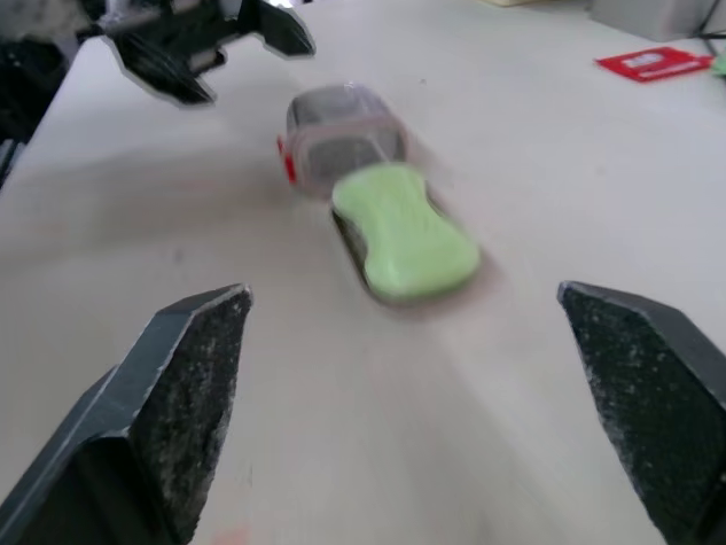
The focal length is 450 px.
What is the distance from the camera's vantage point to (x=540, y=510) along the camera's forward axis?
0.134 metres

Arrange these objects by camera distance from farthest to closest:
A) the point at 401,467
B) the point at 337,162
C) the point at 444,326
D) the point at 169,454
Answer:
the point at 337,162 → the point at 444,326 → the point at 401,467 → the point at 169,454

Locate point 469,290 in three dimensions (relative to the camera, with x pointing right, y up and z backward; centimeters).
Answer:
(5.1, -0.9, -21.4)

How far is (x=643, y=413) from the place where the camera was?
0.072m

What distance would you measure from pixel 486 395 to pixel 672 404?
106mm

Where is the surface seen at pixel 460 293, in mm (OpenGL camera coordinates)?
(47, -10, -213)

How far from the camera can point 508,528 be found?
13.2cm

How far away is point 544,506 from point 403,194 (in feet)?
0.490

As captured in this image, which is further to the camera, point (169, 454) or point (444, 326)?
point (444, 326)

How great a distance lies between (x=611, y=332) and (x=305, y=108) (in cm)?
23.8

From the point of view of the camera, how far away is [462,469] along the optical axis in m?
0.148

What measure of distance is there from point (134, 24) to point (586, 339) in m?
0.283

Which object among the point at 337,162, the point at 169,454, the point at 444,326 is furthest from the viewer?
the point at 337,162

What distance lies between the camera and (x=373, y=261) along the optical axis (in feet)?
0.685

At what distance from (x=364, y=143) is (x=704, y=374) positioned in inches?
8.91

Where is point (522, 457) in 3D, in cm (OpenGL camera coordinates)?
(5.3, -6.2, -14.8)

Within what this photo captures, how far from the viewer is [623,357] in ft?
0.255

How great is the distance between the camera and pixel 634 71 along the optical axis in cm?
39.3

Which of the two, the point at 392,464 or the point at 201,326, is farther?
the point at 392,464

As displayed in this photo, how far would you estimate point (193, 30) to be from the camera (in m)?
0.274

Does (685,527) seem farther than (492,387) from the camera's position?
No

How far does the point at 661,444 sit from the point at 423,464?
9.4cm

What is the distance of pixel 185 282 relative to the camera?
0.236 meters
